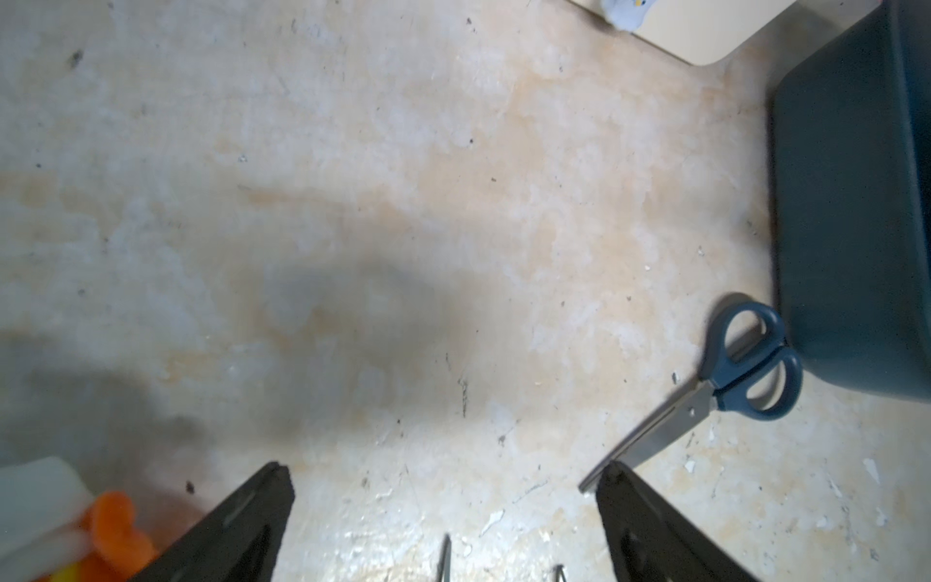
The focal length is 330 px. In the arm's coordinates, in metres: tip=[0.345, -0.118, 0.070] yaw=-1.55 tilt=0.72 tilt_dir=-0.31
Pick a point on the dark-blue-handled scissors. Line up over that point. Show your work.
Dark-blue-handled scissors: at (722, 386)
Going straight down, the gripper lands at: (418, 438)
Gap right in the picture ≈ 0.177 m
Gap up in the picture ≈ 0.018 m
Picture right, in the arm's axes = (cos(yaw), sin(yaw)) = (cos(-1.55), sin(-1.55)) = (0.021, -1.000)
Picture up, in the arm's axes = (-sin(yaw), cos(yaw)) = (1.000, 0.021)
Move = gap right × picture right + gap up × picture up = 0.177 × (0.021, -1.000) + 0.018 × (1.000, 0.021) = (0.022, -0.177) m
New position = tip + move = (0.345, -0.118) + (0.022, -0.177) = (0.367, -0.295) m
Length of the move = √(0.022² + (-0.177)²) = 0.178 m
Already lined up (within 0.02 m)? 0.178 ≥ 0.02, so no
